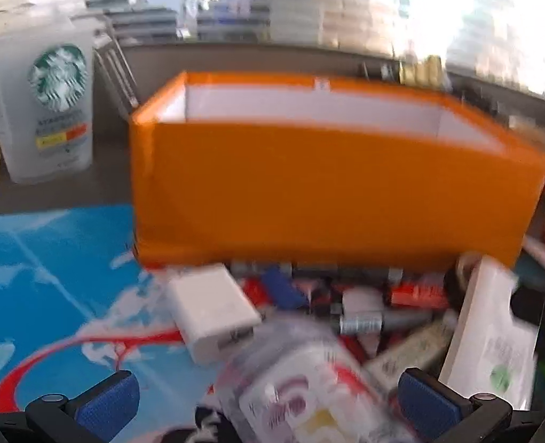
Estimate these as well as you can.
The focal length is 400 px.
Q1. What's the distance to the spot at pixel (x=47, y=192) from the camera position?
A. 18.5 centimetres
B. 37.0 centimetres
A1. B

Q2. If I drew a straight line from the spot at pixel (x=18, y=211) to the spot at pixel (x=308, y=273), how long would it be?
A. 28.3 centimetres
B. 12.8 centimetres
C. 19.1 centimetres
A2. A

Q3. Give me the depth of the spot at pixel (x=308, y=273).
A. 53.1 centimetres
B. 26.5 centimetres
C. 106.2 centimetres
A3. B

Q4. Between the spot at pixel (x=38, y=59) and the spot at pixel (x=178, y=60), how much farther out is the latter?
A. 39.1 centimetres
B. 19.7 centimetres
C. 77.5 centimetres
A4. B

Q5. How far off is the spot at pixel (x=372, y=15) from whoever took this picture?
A. 173.5 centimetres
B. 52.0 centimetres
C. 95.0 centimetres
A5. B

Q6. Camera-to-spot at pixel (x=71, y=214) range?
A. 67.3 centimetres
B. 16.1 centimetres
C. 7.9 centimetres
D. 32.9 centimetres
A6. D

Q7. How far is the spot at pixel (x=47, y=192) located from the spot at pixel (x=178, y=60)?
A. 53.8 centimetres
B. 26.4 centimetres
A7. B

